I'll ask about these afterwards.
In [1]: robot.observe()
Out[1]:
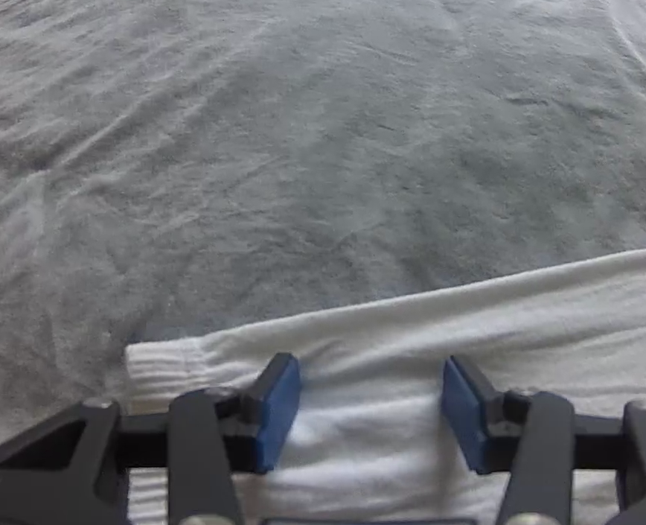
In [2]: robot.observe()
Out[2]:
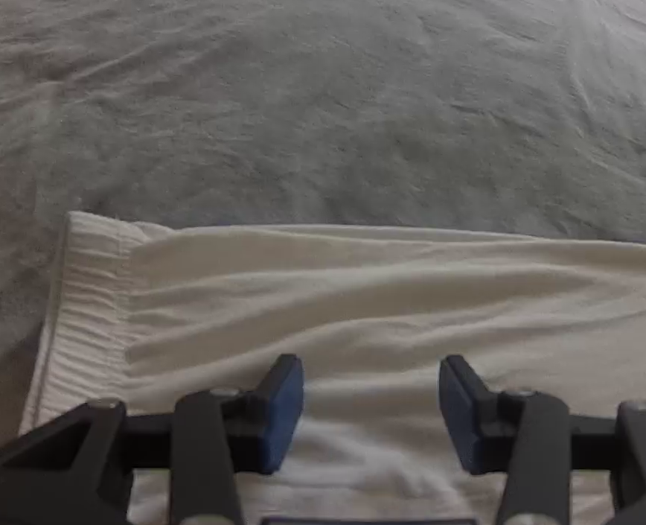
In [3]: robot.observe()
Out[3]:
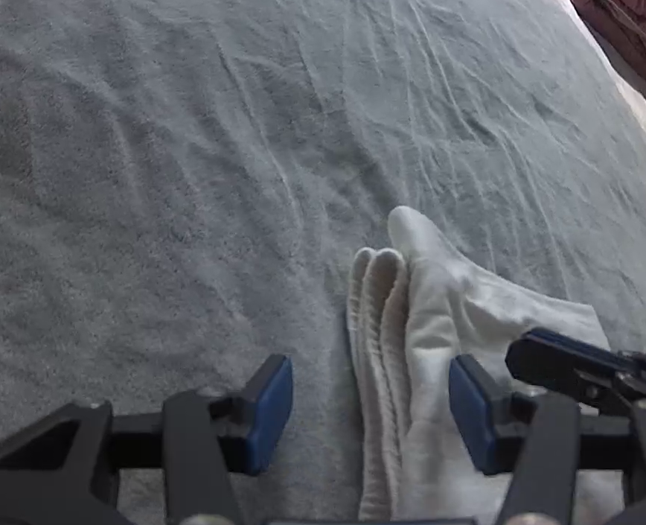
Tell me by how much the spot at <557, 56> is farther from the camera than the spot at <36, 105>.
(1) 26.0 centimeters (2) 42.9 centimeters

(2)

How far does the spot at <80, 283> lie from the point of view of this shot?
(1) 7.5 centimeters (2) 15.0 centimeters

(2)

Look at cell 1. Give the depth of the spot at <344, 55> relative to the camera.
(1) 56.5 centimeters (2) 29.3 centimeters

(2)

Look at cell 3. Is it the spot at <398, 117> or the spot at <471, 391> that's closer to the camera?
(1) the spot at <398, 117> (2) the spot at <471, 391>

(2)

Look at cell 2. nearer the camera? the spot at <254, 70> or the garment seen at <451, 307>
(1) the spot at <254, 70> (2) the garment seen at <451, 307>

(2)

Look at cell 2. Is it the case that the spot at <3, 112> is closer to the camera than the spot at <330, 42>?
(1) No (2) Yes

(2)

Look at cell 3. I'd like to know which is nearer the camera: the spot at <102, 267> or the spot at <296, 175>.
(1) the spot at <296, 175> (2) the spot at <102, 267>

(2)

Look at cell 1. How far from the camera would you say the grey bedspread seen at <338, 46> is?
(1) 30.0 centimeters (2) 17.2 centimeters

(1)

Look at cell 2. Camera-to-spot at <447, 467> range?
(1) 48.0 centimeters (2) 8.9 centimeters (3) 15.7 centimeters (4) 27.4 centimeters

(3)

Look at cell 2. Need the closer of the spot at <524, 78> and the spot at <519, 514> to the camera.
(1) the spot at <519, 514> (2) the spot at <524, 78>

(1)

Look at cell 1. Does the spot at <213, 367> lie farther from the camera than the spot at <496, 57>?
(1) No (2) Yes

(1)

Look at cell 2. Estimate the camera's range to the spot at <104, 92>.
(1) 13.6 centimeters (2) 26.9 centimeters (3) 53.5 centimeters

(2)

